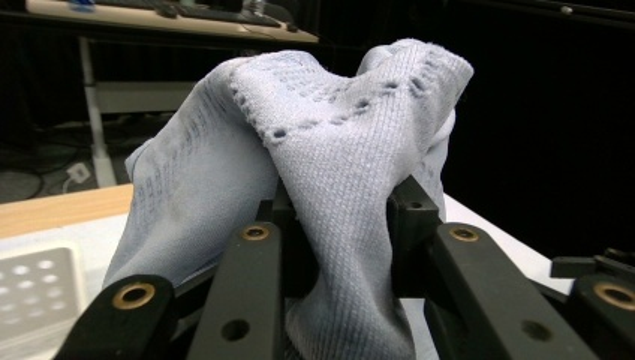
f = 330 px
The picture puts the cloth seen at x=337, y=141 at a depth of 8.0 centimetres.
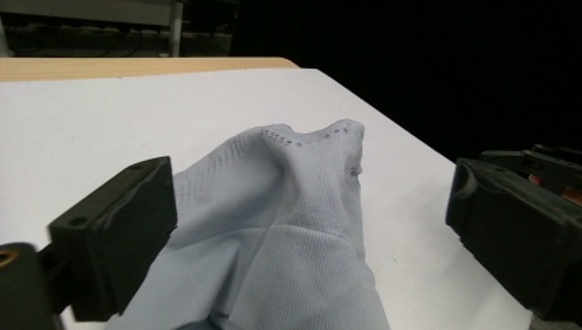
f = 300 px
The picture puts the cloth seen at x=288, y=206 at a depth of 15.6 centimetres.
